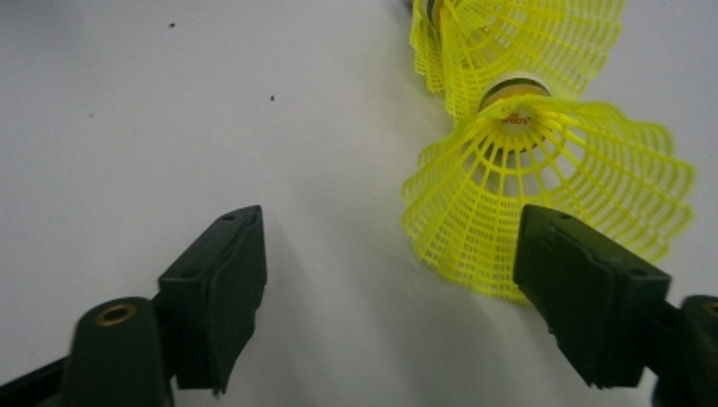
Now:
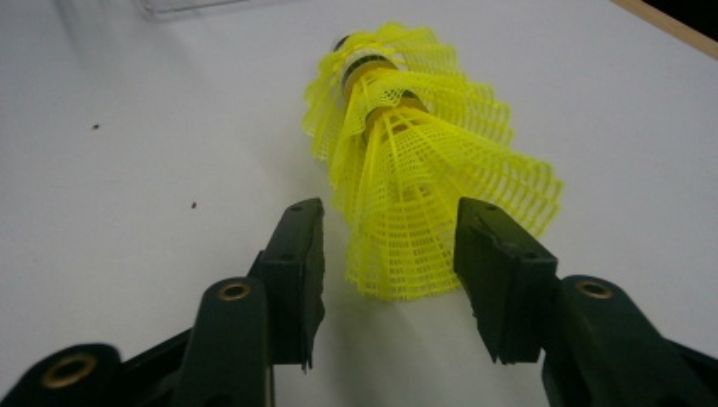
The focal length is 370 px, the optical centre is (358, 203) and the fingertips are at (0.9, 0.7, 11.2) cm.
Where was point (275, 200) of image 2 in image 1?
[363, 112]
